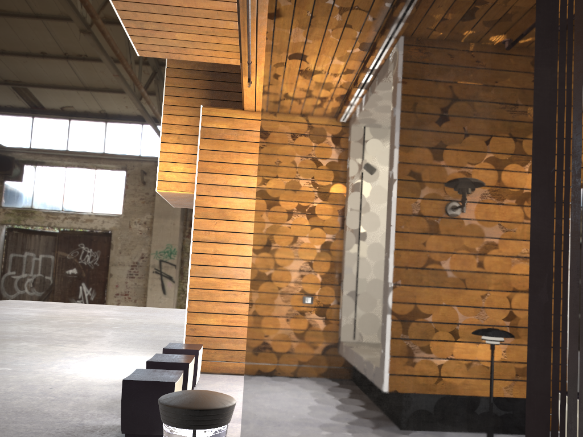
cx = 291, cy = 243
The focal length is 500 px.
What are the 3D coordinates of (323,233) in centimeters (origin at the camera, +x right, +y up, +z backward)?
(8, 3, -135)

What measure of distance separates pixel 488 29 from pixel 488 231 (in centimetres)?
58

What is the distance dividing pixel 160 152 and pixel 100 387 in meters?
3.46

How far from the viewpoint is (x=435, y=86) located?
140cm

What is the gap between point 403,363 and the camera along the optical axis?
134 centimetres

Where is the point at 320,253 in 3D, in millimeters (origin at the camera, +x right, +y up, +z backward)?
(78, -26, -1345)

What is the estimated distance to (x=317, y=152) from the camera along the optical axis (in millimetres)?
1364

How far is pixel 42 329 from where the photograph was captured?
887 cm

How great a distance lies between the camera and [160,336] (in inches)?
347

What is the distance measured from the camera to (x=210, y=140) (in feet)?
19.2

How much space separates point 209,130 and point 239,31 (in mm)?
1913

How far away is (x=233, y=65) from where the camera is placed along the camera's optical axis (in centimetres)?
714

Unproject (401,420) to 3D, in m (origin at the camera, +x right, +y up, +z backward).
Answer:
(0.29, -0.47, -1.33)

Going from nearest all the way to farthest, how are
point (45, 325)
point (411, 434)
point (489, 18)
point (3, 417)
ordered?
point (411, 434) → point (489, 18) → point (3, 417) → point (45, 325)

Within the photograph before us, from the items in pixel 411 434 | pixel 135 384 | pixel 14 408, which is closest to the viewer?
pixel 411 434

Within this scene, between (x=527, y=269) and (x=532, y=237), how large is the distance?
0.09 metres

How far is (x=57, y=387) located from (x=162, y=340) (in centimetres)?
368

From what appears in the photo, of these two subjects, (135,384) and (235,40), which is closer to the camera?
(135,384)

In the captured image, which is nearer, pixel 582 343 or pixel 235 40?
pixel 582 343

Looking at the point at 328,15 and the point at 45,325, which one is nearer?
the point at 328,15

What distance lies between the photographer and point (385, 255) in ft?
4.46

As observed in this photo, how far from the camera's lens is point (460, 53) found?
1.41m

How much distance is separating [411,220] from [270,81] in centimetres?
54
